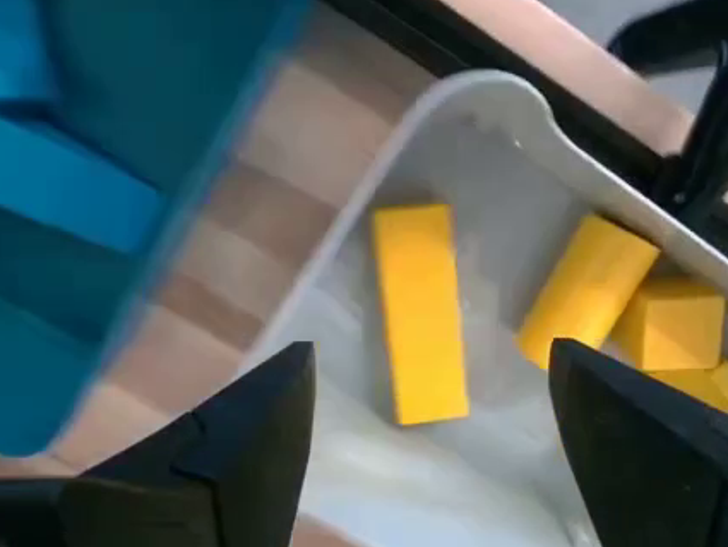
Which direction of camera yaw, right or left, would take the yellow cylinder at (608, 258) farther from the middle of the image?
left
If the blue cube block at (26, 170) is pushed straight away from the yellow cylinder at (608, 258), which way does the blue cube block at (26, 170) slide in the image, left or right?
left
